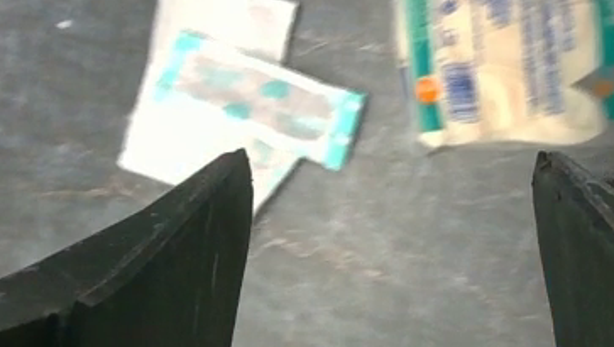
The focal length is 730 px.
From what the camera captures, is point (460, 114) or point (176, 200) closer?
point (176, 200)

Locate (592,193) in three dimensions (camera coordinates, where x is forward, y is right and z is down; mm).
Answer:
(111, 45, 3)

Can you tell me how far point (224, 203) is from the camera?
5.13 inches

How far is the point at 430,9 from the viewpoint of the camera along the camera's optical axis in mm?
263

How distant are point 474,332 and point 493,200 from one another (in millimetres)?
50

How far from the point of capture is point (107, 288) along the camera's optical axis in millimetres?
85

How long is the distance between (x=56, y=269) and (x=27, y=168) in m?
0.297

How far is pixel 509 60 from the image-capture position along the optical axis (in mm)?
253

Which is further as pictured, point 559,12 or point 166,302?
point 559,12

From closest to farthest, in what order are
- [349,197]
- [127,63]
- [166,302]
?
[166,302], [349,197], [127,63]

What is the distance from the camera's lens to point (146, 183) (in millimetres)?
341

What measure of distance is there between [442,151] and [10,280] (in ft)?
0.681

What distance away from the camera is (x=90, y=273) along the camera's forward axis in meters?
0.091

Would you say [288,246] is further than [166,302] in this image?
Yes

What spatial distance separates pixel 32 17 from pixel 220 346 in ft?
0.931

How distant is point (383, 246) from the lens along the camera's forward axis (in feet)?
0.959

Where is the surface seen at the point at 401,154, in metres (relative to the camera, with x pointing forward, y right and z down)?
(0.286, 0.038, -0.008)

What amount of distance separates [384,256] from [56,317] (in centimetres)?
22.5

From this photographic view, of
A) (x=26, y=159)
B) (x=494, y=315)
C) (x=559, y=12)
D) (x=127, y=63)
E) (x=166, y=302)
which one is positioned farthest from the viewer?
(x=26, y=159)

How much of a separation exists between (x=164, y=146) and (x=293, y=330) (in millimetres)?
94

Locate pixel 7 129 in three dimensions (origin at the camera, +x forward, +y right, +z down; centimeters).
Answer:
(37.6, -14.4, -2.3)

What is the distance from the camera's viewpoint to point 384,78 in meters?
0.288

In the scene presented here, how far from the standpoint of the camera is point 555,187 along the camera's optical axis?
0.420 feet
